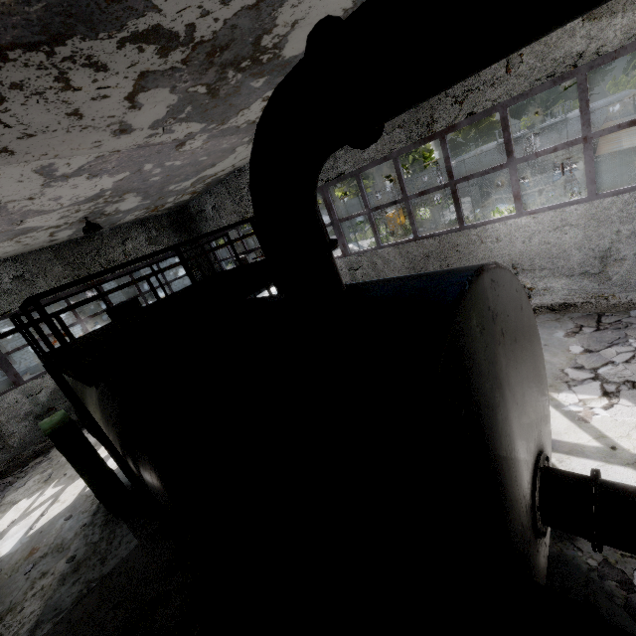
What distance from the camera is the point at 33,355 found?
96.9 ft

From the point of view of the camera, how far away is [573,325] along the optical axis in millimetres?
7367

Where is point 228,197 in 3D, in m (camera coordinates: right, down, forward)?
(-3.82, -5.13, 13.51)

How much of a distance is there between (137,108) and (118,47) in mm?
1593

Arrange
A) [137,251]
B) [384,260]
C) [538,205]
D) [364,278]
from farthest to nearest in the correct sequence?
[538,205] > [137,251] > [364,278] > [384,260]

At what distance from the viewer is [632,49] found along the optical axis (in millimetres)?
5430

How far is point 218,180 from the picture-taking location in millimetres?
12938

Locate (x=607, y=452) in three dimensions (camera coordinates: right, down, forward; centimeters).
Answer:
(411, 191, 452)

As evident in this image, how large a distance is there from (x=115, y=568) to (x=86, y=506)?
2.93 meters

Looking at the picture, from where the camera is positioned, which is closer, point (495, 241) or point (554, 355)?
point (554, 355)

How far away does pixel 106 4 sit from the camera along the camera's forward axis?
296 centimetres

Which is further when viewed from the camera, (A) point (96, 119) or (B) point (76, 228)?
(B) point (76, 228)

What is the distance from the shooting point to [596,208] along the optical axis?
21.8ft

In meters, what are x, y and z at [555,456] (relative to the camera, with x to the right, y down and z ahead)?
(3.53, 2.07, 4.74)

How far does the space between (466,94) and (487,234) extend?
3.17 metres

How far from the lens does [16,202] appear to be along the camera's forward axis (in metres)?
6.77

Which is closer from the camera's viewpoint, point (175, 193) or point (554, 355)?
point (554, 355)

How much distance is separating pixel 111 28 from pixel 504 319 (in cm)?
479

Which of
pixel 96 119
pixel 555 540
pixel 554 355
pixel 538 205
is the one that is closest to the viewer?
pixel 555 540

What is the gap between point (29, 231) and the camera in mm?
9305

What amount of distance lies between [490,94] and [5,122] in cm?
846

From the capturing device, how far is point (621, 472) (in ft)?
13.9

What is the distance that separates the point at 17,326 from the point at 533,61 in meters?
10.4
